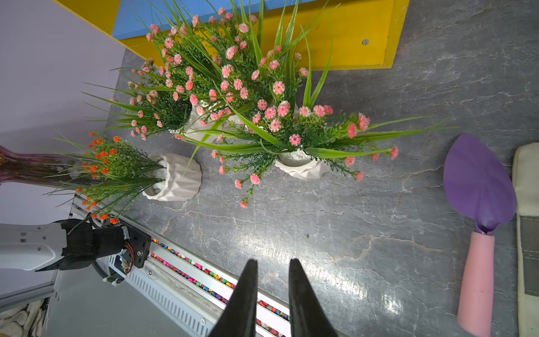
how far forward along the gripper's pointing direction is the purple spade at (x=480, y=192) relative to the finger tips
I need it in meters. About 0.114 meters.
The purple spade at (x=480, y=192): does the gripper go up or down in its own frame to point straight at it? It's down.
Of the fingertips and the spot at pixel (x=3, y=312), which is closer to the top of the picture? The fingertips are closer to the top edge than the spot at pixel (x=3, y=312).
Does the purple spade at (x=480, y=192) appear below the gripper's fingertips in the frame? No.
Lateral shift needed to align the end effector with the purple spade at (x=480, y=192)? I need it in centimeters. Roughly 23.1 centimeters right.
